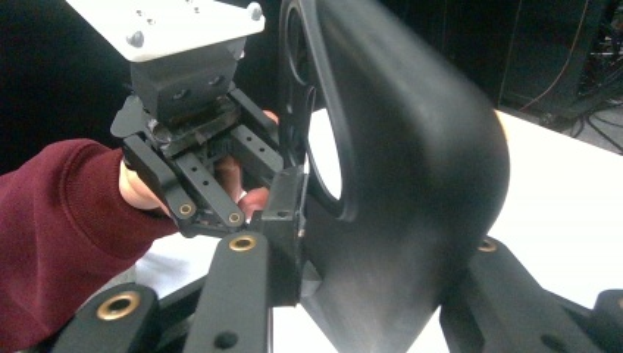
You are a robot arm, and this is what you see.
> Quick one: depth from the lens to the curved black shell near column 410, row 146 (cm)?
5.2 centimeters
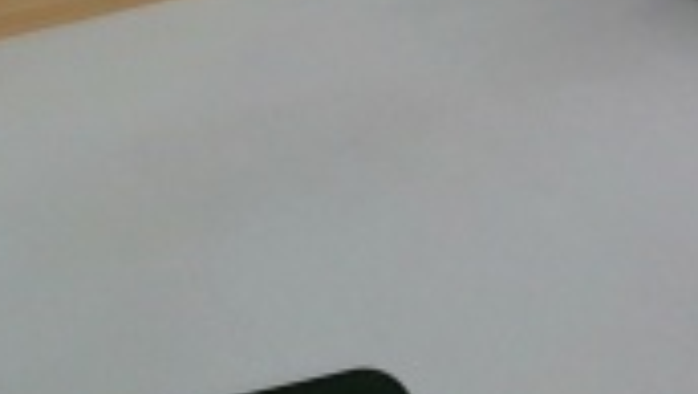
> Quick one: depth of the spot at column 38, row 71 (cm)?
36.4 centimeters
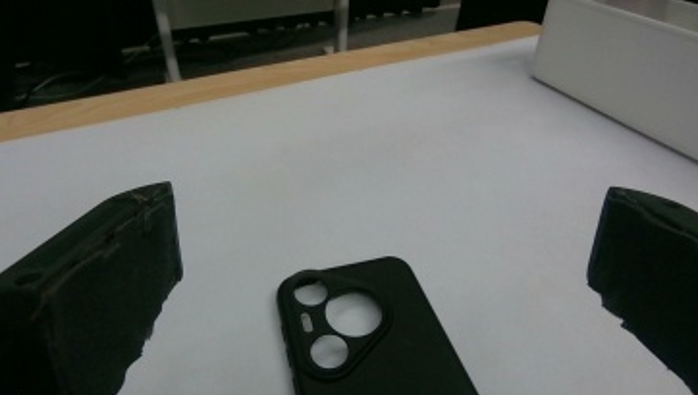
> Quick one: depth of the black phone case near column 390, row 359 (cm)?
19.2 centimeters
